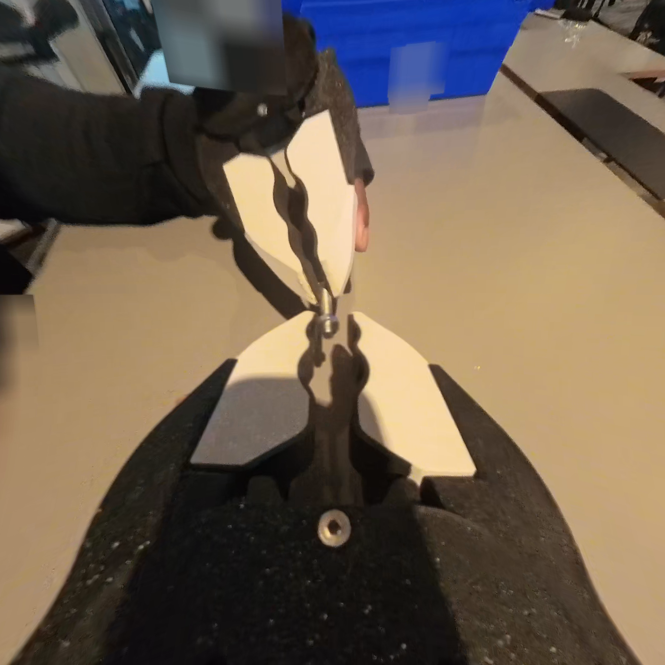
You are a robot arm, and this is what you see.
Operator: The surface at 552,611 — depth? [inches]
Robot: Roughly 1.6 in
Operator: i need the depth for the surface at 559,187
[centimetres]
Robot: Roughly 29.8 cm
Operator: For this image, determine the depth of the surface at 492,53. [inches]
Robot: Roughly 14.2 in
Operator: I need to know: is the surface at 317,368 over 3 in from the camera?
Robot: Yes
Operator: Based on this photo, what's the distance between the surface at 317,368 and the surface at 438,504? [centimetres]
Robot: Roughly 14.3 cm
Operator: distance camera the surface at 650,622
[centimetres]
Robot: Roughly 13.0 cm
